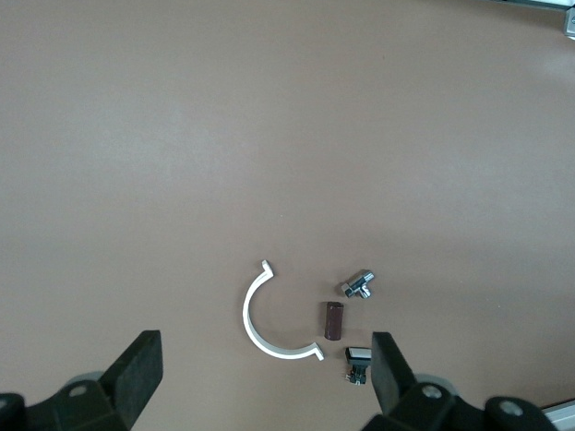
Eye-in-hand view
Does the surface at 162,269 lie farther from the camera than the surface at 120,390?
[a] Yes
[b] No
[a]
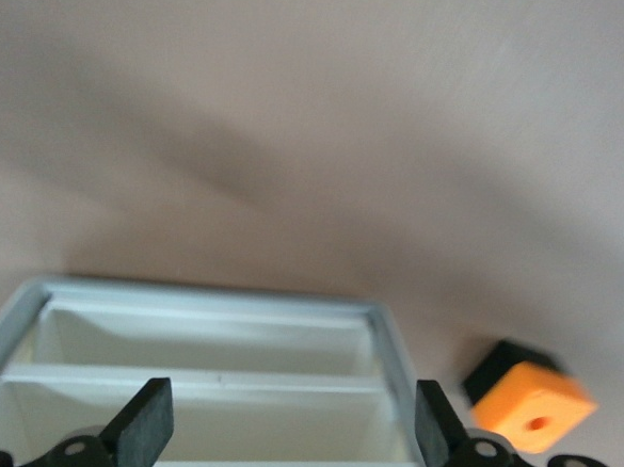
Does the surface at 63,396 lie farther from the camera than the surface at 452,341?
[a] No
[b] Yes
[a]
